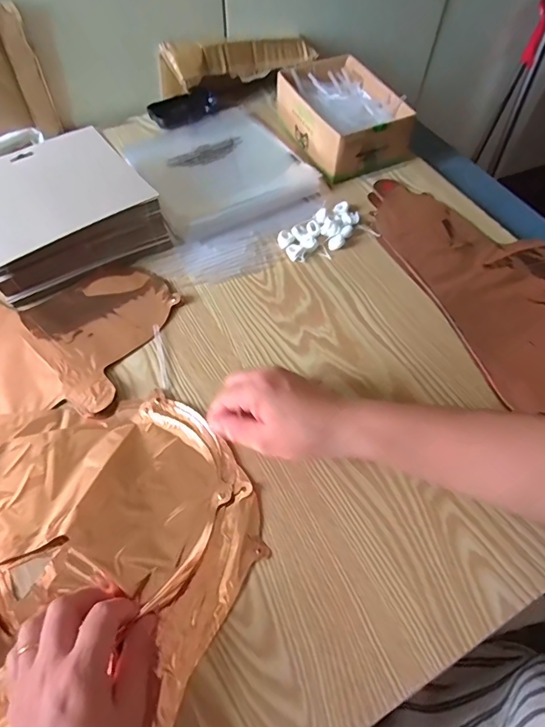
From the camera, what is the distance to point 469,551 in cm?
36.5

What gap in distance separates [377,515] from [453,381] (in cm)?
16.6

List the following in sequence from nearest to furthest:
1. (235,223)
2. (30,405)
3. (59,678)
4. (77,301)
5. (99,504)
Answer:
(59,678) < (99,504) < (30,405) < (77,301) < (235,223)

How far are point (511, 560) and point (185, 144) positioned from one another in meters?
0.662

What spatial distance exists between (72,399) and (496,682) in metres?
0.474

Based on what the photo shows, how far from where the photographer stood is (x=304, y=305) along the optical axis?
504 millimetres

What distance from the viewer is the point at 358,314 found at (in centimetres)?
50.0

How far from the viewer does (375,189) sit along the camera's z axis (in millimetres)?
618

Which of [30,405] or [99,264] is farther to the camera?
[99,264]

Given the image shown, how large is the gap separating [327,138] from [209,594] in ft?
1.830

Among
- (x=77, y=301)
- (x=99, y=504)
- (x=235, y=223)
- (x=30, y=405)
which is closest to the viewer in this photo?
(x=99, y=504)

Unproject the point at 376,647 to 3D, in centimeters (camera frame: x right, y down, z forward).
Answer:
(7.8, 21.4, 32.8)

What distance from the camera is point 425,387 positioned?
448 millimetres

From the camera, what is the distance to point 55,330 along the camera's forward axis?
1.559 ft

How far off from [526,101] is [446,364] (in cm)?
108.9

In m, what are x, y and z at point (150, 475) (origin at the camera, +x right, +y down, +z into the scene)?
(-0.110, 0.100, 0.392)

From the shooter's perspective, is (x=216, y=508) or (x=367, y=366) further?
(x=367, y=366)

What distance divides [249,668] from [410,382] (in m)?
0.290

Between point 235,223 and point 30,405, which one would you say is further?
point 235,223

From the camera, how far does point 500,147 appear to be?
1.233 m

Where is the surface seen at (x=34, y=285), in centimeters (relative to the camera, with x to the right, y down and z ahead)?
(-26.7, -8.7, 48.9)

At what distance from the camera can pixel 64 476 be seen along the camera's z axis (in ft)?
1.279

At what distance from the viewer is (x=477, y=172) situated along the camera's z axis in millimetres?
678
